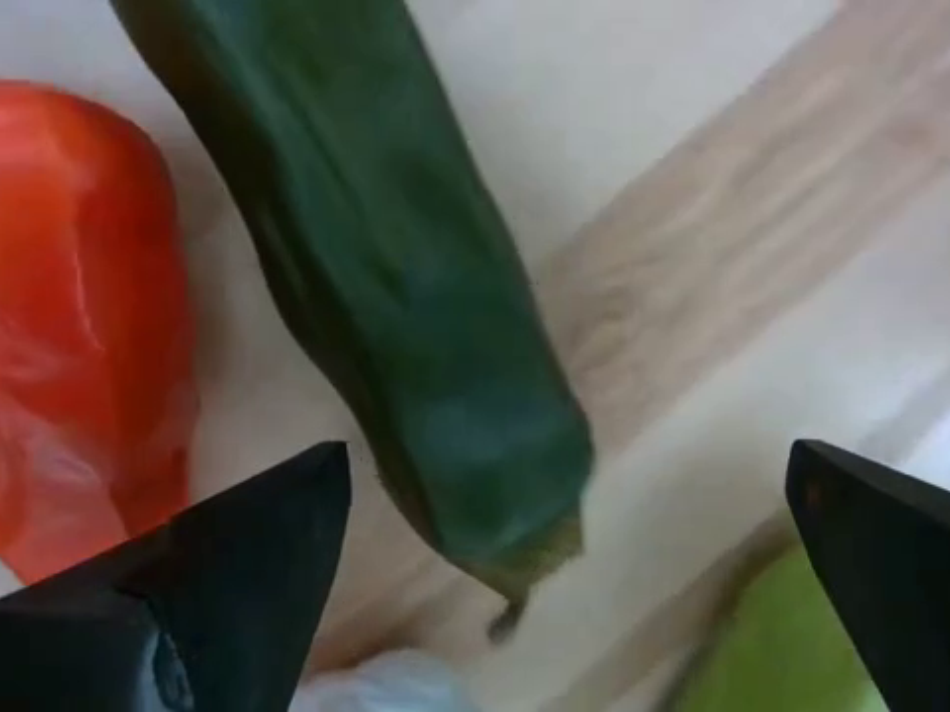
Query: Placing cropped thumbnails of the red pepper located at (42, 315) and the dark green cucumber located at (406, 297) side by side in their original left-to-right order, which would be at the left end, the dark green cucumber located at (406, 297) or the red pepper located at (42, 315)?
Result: the red pepper
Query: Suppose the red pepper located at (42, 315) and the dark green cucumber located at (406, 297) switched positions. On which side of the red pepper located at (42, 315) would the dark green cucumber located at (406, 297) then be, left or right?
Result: left
